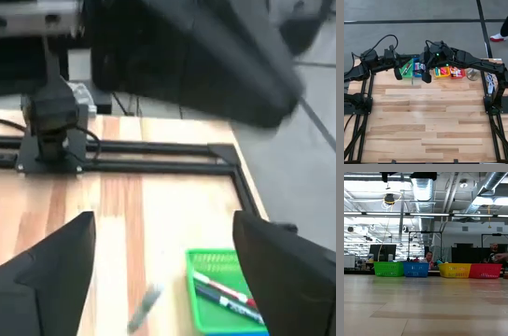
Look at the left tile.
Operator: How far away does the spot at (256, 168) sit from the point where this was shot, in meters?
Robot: That's 1.98 m.
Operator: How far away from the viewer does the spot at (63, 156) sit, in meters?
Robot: Maybe 0.56 m.
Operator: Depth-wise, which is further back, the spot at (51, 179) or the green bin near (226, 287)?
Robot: The spot at (51, 179) is more distant.
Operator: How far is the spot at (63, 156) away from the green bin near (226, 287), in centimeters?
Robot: Roughly 36 cm in a straight line.
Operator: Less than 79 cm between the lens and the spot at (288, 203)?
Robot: no
